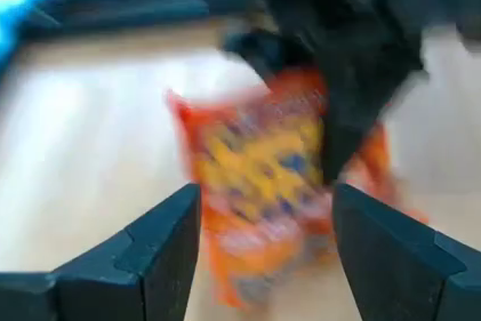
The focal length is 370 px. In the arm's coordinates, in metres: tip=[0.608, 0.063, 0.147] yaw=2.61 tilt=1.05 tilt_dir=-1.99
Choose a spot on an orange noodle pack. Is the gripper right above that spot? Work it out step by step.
Orange noodle pack: pixel (269, 168)
Spot straight below the gripper: (294, 313)
Error right in the image ≈ -0.002 m
Error up in the image ≈ 0.045 m
Image right, in the arm's axes = (cos(yaw), sin(yaw)) = (cos(2.61), sin(2.61)) = (-0.862, 0.507)
Image up, in the arm's axes = (-sin(yaw), cos(yaw)) = (-0.507, -0.862)
Move = error right * image right + error up * image up = -0.002 * (-0.862, 0.507) + 0.045 * (-0.507, -0.862) = (-0.021, -0.040) m
Target = tip + move = (0.608, 0.063) + (-0.021, -0.040) = (0.587, 0.023) m
Distance to move = sqrt((-0.021)^2 + (-0.040)^2) = 0.045 m
Lined up (within 0.02 m)? 0.045 >= 0.02, so no
